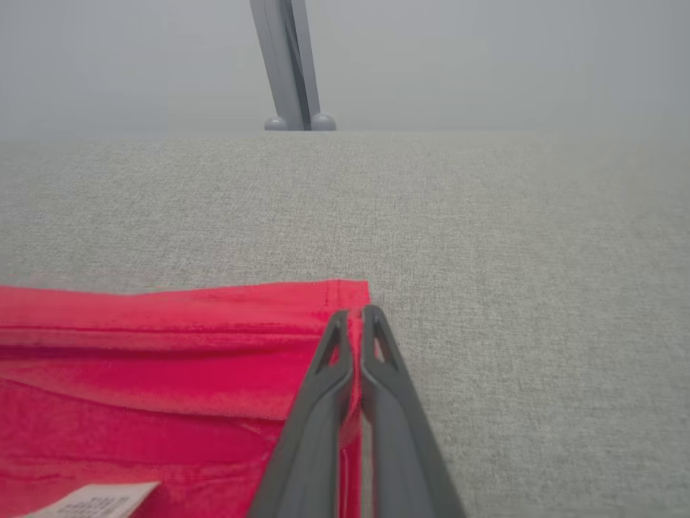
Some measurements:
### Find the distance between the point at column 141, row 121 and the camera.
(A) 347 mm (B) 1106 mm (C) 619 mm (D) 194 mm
(C)

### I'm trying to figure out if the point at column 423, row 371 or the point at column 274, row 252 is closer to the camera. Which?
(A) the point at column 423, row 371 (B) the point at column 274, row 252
(A)

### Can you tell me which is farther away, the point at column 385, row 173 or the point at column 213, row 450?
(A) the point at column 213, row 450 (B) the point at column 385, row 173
(B)

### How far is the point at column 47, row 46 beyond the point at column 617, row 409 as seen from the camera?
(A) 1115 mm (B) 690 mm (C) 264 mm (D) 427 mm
(D)

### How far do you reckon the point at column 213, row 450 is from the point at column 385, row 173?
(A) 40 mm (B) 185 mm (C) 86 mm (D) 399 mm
(B)

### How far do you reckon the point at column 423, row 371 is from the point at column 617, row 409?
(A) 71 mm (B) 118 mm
(A)

